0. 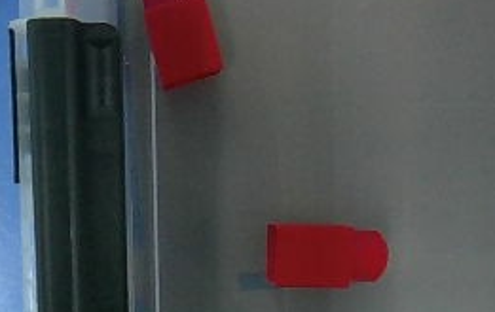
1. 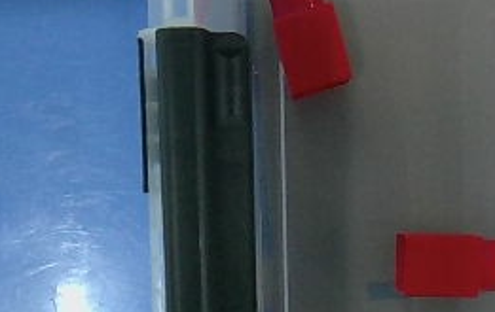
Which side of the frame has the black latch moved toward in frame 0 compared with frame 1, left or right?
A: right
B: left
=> B
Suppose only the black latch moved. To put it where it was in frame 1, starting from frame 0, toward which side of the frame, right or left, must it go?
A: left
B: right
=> B
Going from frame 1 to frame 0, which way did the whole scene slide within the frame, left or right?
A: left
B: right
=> A
